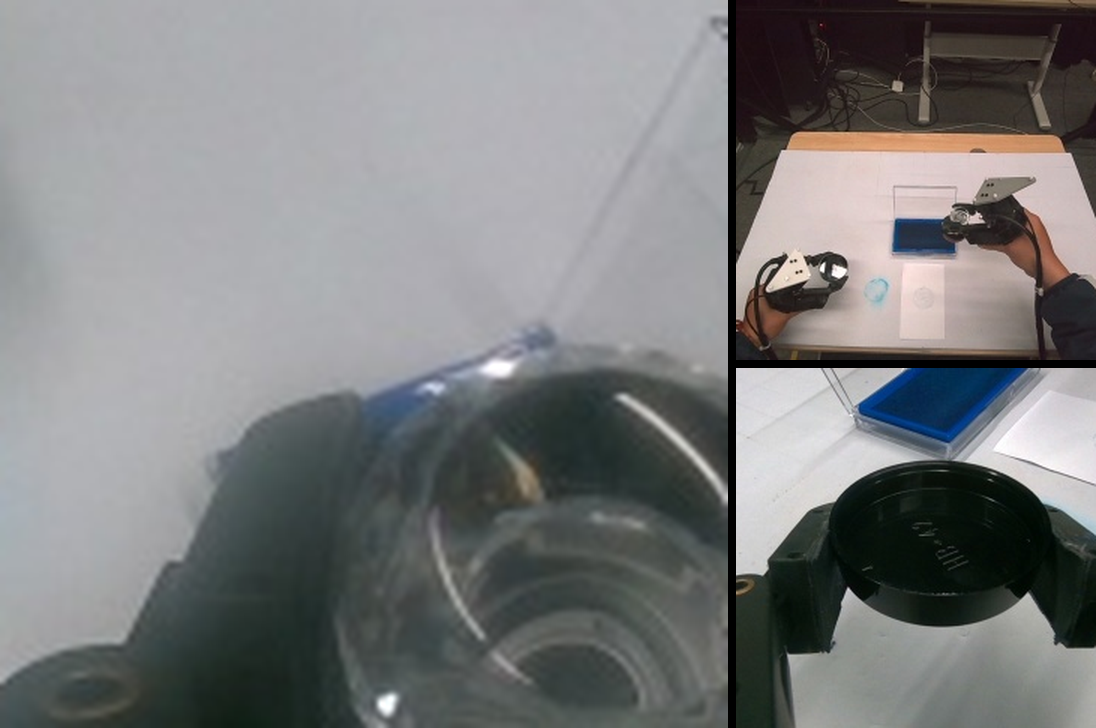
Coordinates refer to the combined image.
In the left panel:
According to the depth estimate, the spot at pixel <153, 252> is 328 mm from the camera.
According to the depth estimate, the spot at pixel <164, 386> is 299 mm from the camera.
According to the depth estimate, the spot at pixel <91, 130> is 359 mm from the camera.
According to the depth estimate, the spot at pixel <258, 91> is 370 mm from the camera.
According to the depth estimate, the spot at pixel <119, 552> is 269 mm from the camera.
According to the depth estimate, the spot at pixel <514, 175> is 347 mm from the camera.
